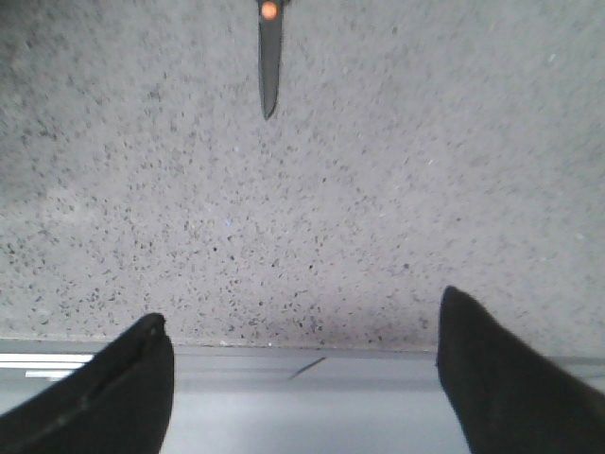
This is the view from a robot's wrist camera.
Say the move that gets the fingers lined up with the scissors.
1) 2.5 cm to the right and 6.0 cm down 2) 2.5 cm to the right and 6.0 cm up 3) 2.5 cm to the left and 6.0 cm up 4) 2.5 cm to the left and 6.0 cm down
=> 3
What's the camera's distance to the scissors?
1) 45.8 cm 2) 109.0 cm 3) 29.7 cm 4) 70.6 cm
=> 3
